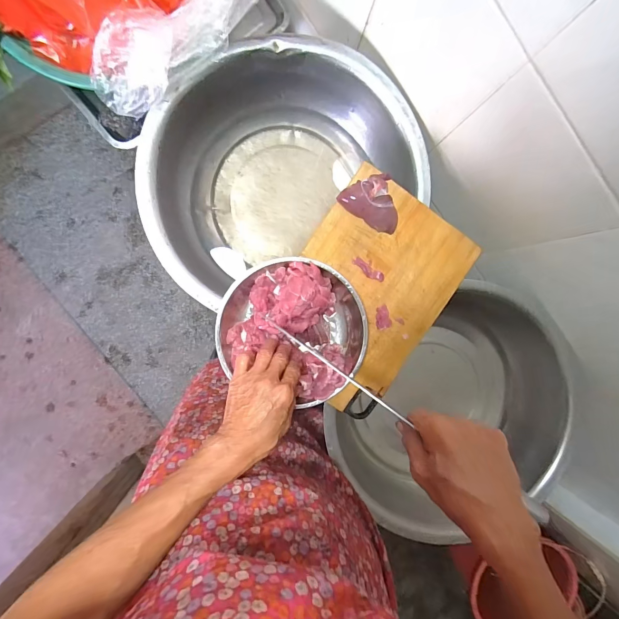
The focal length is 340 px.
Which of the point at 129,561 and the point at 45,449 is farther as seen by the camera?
the point at 45,449

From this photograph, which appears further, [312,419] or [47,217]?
[47,217]

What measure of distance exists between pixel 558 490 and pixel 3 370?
1.792 m

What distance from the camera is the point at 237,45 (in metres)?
0.484

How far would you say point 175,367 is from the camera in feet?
3.768

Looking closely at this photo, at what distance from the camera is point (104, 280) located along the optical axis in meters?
1.108

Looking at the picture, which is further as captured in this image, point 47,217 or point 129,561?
point 47,217

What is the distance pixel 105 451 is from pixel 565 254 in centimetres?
136.6

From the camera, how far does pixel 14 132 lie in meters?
1.044

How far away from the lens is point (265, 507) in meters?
0.358

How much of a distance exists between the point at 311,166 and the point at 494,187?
12.48 inches

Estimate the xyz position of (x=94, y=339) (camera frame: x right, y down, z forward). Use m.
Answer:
(-0.701, 0.098, 1.103)

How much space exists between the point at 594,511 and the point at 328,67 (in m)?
1.256

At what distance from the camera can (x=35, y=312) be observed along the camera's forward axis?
3.564 ft

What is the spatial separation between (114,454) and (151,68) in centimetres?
116.8

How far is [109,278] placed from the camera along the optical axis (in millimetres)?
1111

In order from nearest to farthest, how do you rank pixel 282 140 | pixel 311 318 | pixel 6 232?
pixel 311 318 → pixel 282 140 → pixel 6 232

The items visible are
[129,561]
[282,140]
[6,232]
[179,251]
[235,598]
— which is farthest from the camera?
[6,232]

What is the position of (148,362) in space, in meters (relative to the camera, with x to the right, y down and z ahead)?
(-0.541, 0.178, 1.134)

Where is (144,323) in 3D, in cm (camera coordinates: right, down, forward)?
(-54.6, 4.5, 112.1)

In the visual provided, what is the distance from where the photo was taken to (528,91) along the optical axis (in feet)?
1.204

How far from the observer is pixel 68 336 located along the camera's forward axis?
3.607ft

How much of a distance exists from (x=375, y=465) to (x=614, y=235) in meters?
0.501
